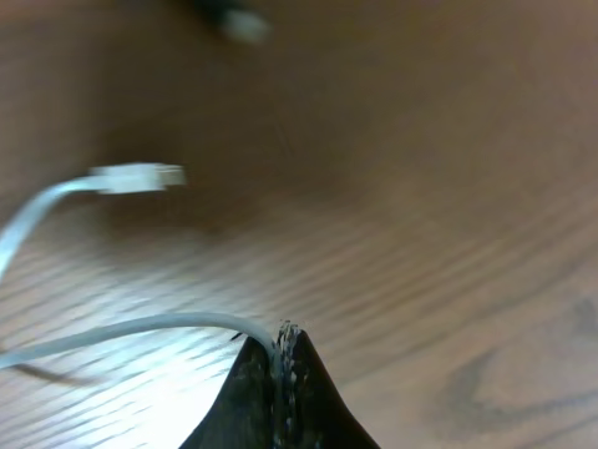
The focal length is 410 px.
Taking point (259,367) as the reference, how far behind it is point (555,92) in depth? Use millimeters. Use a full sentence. The depth of point (555,92) minus the depth of point (259,367) comes out to 102mm.
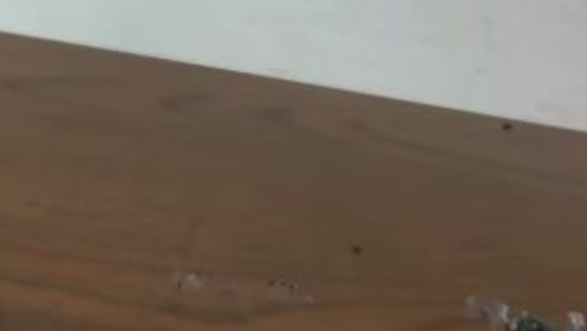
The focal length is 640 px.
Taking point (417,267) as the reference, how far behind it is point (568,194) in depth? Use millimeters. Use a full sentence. The depth of point (568,194) minus the depth of point (417,267) comes out to 140mm.
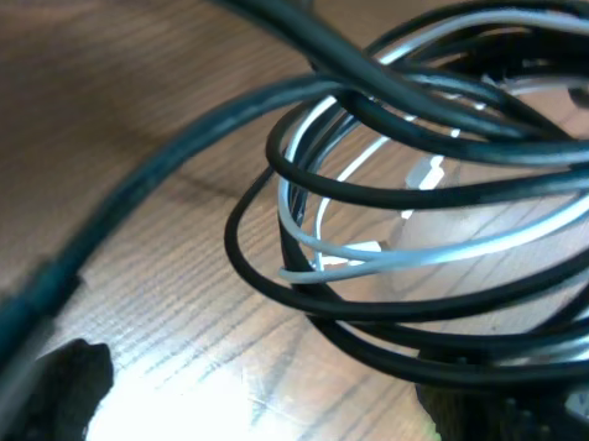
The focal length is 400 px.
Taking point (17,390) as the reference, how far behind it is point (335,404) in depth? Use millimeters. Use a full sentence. The depth of point (335,404) minus the depth of point (17,390) comes out to 174mm.
